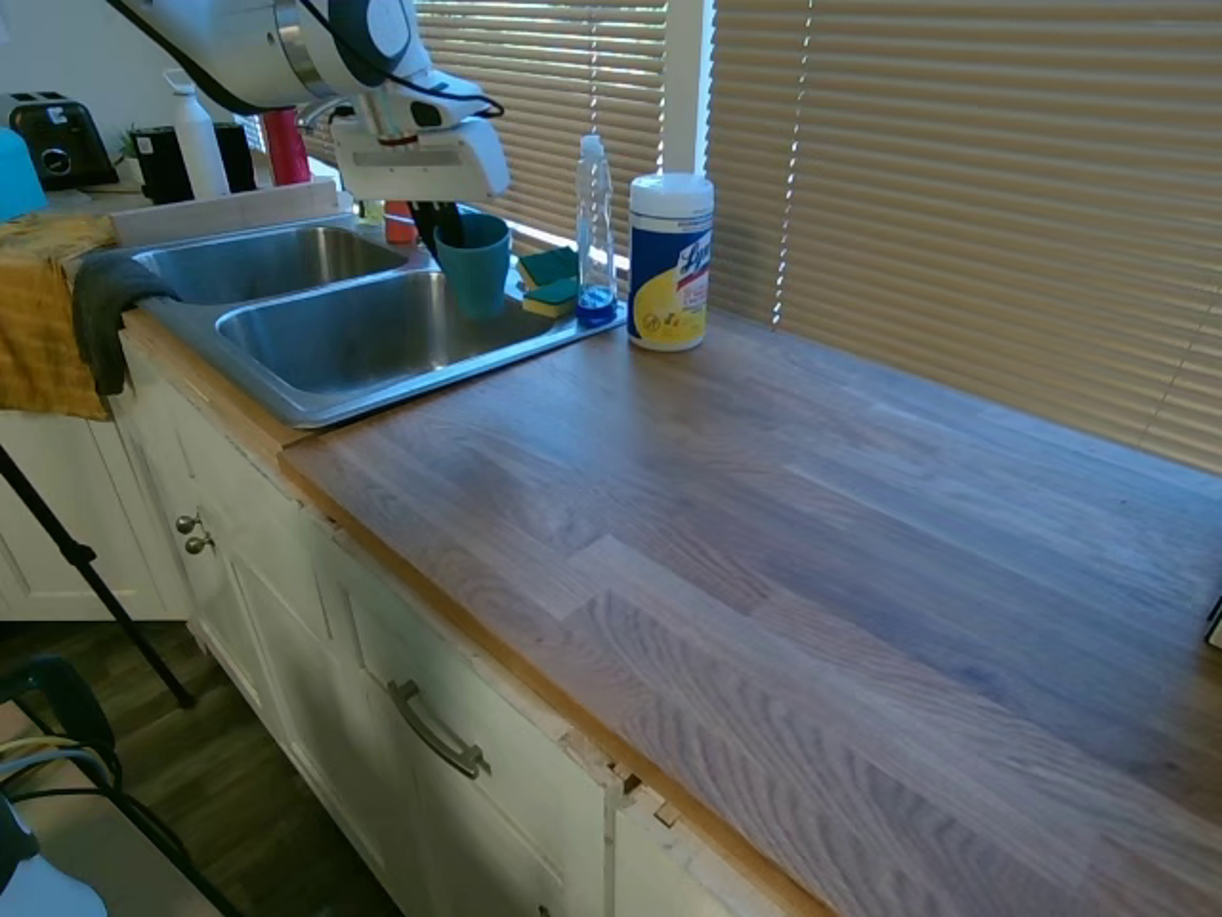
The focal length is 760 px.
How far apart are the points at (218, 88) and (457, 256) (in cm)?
28.6
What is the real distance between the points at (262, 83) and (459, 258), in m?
0.276
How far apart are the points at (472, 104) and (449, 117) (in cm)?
3.6
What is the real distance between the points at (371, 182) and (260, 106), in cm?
16.5
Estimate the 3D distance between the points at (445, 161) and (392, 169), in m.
0.074
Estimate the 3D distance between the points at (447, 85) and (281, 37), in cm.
16.7
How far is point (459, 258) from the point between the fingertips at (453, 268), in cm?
1.6
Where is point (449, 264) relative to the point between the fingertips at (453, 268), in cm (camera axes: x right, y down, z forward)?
-0.1, 0.0, -1.7
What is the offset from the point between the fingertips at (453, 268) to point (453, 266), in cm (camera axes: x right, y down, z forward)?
0.4, 0.2, -1.7
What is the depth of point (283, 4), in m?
0.604
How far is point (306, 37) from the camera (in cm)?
60.8
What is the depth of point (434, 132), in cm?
73.7
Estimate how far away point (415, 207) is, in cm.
83.2
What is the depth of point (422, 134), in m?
0.743
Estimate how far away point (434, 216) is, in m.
0.829
